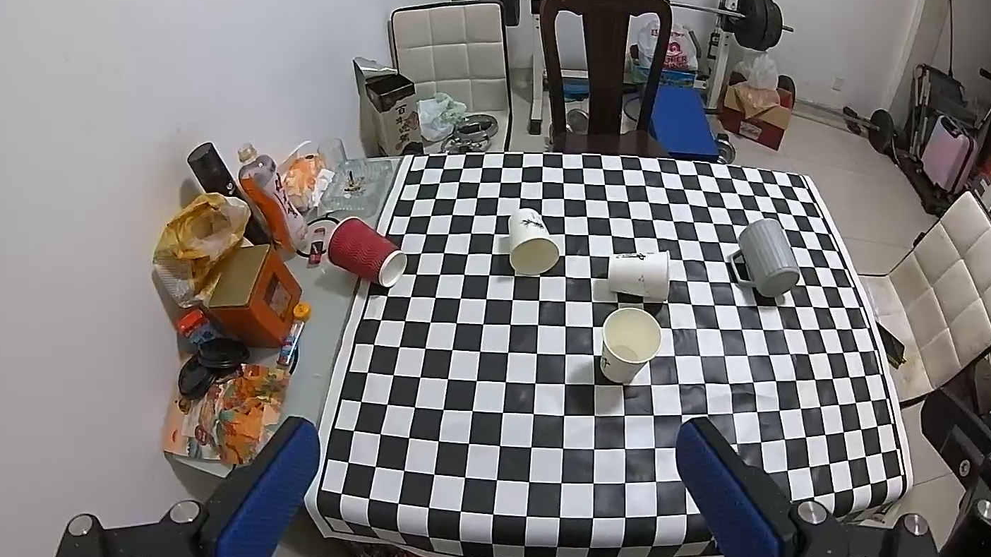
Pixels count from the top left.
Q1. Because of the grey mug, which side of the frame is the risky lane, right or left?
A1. Right.

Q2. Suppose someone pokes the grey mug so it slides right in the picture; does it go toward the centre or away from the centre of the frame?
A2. Away from the centre.

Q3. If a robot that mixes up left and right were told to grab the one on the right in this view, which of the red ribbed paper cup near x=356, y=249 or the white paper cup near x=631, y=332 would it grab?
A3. The red ribbed paper cup.

